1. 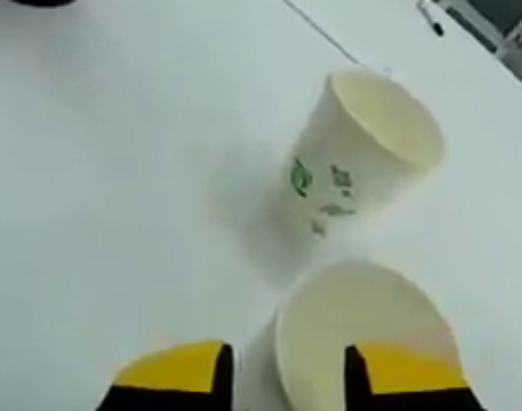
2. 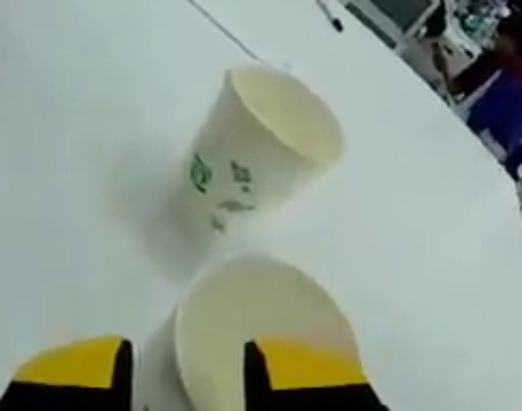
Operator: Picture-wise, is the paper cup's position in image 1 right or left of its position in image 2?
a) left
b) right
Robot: b) right
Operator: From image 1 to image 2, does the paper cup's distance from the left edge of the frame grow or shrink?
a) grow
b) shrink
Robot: b) shrink
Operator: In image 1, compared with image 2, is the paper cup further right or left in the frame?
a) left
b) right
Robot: b) right
